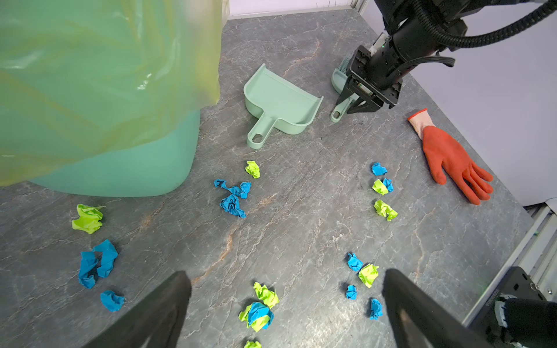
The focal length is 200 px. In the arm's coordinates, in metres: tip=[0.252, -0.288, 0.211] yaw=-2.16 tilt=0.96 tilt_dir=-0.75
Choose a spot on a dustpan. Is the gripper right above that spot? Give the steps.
Dustpan: at (285, 108)
Spot straight below the gripper: (246, 282)
Offset right in the picture ≈ 0.055 m
Offset up in the picture ≈ 0.290 m
Picture right, in the arm's axes = (cos(yaw), sin(yaw)) = (cos(-2.16), sin(-2.16)) = (-0.556, -0.831)
Picture up, in the arm's axes = (-sin(yaw), cos(yaw)) = (0.831, -0.556)
Move = offset right × picture right + offset up × picture up = 0.055 × (-0.556, -0.831) + 0.290 × (0.831, -0.556) = (0.210, -0.207) m
New position = tip + move = (0.252, -0.288) + (0.210, -0.207) = (0.462, -0.495) m
Distance to move = √(0.210² + (-0.207)²) = 0.295 m
Lined up (within 0.02 m)? 0.295 ≥ 0.02, so no
